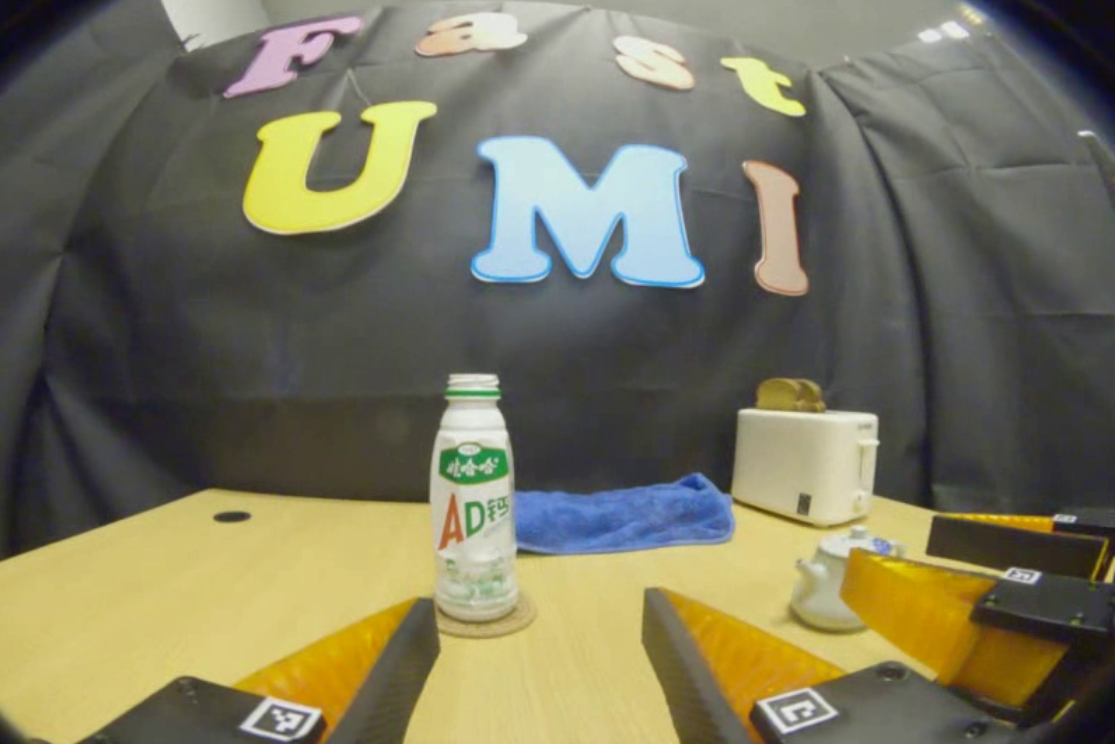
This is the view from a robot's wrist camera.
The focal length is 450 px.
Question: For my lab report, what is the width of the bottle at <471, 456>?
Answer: 6.4 centimetres

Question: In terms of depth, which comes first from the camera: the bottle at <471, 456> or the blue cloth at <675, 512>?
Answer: The bottle

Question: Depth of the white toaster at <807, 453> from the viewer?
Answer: 54.0 centimetres

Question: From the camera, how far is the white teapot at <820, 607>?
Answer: 26.5 centimetres

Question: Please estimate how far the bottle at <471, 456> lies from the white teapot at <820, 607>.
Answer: 31.0 centimetres

